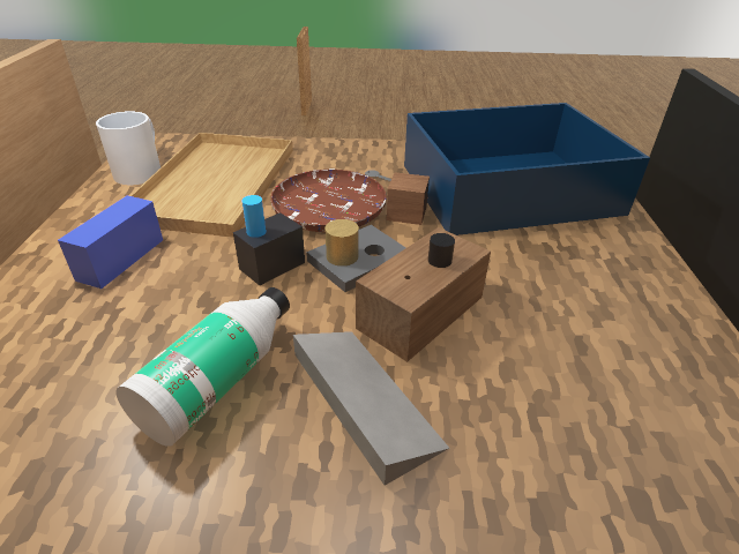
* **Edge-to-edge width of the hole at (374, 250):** 2.4 cm
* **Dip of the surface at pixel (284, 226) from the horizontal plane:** 1 degree
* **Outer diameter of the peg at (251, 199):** 2.1 cm
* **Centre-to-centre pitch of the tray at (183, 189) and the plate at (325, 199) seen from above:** 19.0 cm
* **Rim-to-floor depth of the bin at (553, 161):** 8.2 cm
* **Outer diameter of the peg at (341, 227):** 3.8 cm
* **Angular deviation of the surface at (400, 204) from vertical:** 0 degrees
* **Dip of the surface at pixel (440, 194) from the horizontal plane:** 90 degrees
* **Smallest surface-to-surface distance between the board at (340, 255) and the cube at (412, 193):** 4.0 cm
